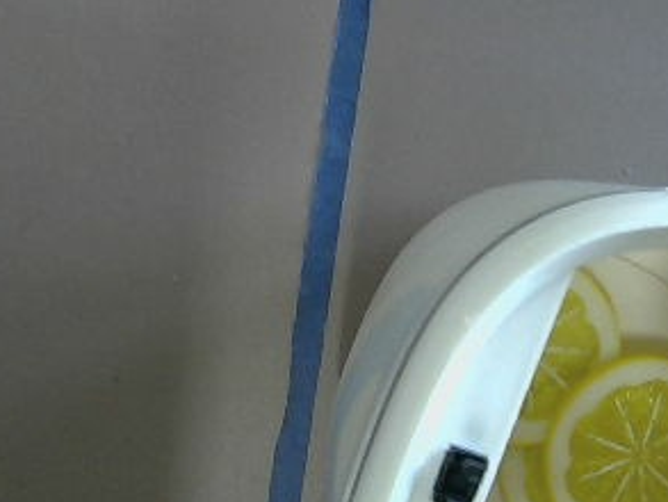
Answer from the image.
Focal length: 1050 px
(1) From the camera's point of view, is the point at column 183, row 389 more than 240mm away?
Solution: yep
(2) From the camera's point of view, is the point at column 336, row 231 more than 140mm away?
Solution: yep
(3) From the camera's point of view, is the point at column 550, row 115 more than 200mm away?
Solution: yep
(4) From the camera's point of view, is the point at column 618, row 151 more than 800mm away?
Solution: nope
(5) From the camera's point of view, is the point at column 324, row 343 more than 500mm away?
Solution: nope
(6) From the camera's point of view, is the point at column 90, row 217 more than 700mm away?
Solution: nope
